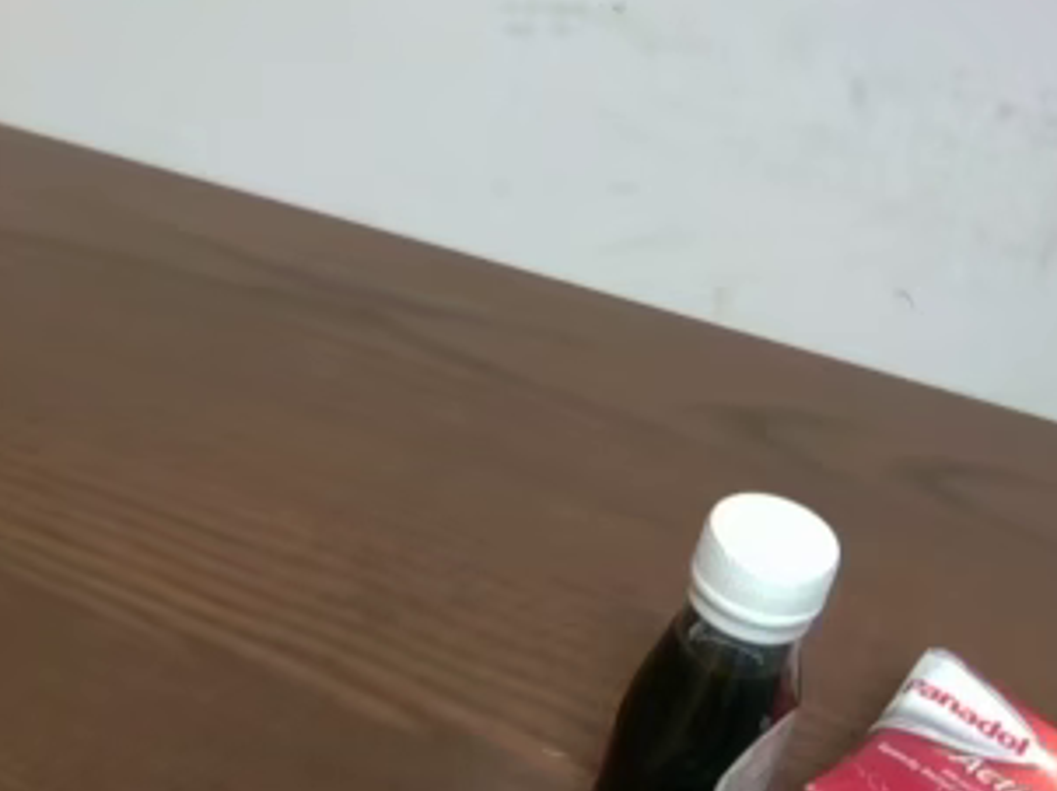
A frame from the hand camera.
Does the white cap at [761, 572] have to shift right or left so it's in the horizontal middle of the photo?
(A) right
(B) left
(B) left
Is the white cap at [761, 572] slimmer than 5 cm?
(A) Yes
(B) No
(A) Yes
